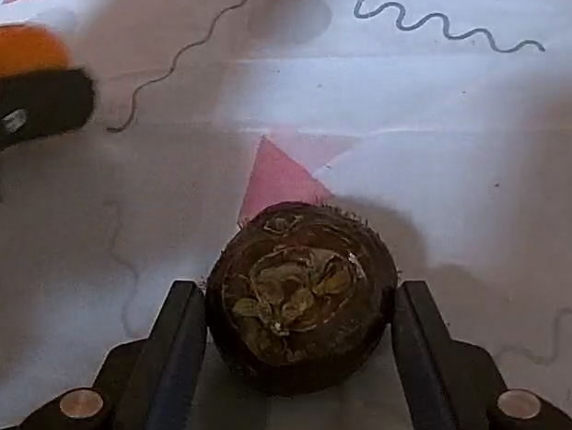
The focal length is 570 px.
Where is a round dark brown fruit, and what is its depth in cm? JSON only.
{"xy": [301, 289], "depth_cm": 11.8}
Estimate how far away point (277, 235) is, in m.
0.126
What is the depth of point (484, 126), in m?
0.160
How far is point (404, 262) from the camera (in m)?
0.138
